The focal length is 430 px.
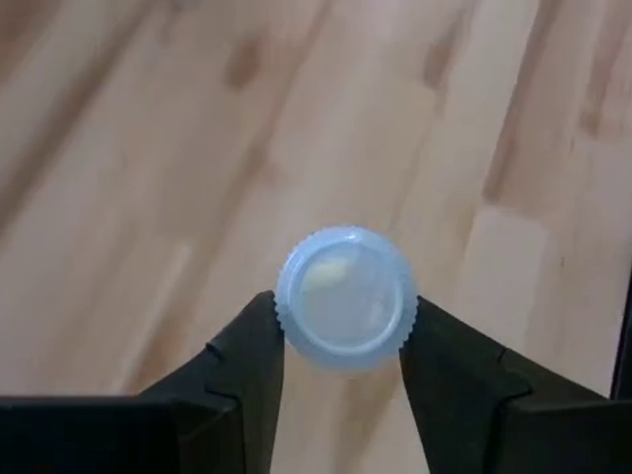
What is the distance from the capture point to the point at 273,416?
8.9cm

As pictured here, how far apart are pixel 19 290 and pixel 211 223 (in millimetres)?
98

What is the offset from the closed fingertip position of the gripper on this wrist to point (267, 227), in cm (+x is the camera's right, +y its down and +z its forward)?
(-3.4, -2.5, 11.7)

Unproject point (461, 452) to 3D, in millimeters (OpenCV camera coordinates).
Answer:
(25, 36, 72)

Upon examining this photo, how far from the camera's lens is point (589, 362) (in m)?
0.226

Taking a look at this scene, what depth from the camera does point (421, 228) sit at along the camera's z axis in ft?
0.773

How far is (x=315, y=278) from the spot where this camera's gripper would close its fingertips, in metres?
0.021

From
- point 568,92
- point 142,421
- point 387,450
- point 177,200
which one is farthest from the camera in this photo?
point 568,92

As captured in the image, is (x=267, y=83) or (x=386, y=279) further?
(x=267, y=83)

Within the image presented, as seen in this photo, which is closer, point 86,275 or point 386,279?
point 386,279

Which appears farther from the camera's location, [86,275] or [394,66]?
[394,66]

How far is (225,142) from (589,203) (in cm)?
21.4

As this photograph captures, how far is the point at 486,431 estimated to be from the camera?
0.063m

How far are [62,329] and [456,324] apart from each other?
0.626 feet

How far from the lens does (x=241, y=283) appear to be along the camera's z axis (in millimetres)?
217

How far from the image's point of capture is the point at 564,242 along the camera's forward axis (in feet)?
0.796

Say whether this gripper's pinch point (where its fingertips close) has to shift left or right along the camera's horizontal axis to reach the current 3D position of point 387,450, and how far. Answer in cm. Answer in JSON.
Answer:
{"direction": "right", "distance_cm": 2.6}

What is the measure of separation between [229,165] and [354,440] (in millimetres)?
155

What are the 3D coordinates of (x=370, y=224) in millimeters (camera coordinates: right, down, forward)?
(30, -7, 233)

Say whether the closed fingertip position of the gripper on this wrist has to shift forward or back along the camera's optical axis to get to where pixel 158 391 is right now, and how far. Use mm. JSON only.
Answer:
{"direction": "back", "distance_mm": 49}

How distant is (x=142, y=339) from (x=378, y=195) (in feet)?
0.469

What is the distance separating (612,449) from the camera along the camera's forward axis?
4.1cm

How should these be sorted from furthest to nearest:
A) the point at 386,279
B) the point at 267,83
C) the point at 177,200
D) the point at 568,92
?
the point at 568,92 → the point at 267,83 → the point at 177,200 → the point at 386,279

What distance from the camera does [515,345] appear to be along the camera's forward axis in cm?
22.4

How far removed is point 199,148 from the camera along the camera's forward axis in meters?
0.234

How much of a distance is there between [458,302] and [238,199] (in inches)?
5.09

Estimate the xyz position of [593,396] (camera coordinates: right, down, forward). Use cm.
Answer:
(4.0, 2.3, 6.1)
